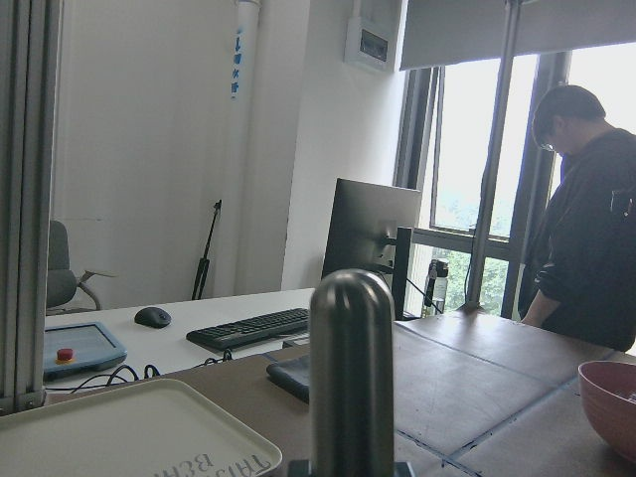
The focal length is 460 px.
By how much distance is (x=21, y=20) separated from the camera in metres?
0.514

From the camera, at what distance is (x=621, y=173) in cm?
134.4

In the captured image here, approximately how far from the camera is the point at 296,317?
1.384 meters

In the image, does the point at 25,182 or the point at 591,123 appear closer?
the point at 25,182

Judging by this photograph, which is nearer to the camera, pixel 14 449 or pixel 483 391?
pixel 14 449

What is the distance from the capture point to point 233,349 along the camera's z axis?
115.0 centimetres

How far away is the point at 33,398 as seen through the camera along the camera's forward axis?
1.905ft

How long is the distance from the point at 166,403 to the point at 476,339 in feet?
2.475

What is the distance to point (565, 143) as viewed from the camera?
1.625 m

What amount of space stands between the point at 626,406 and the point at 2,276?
2.556 feet

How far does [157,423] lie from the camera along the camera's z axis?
0.587 m

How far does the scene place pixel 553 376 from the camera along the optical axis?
91.8cm

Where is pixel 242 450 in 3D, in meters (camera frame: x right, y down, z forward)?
(-0.090, 0.250, 0.551)

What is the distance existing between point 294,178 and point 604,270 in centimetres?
165.1

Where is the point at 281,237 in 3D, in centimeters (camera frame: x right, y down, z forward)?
(-21.0, -2.5, 264.3)

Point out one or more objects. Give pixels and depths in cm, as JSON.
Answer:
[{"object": "person", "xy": [586, 229], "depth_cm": 136.0}]

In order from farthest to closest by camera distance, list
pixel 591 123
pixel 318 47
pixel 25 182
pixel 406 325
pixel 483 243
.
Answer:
pixel 318 47, pixel 591 123, pixel 483 243, pixel 406 325, pixel 25 182

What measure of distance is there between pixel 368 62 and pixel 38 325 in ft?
9.110
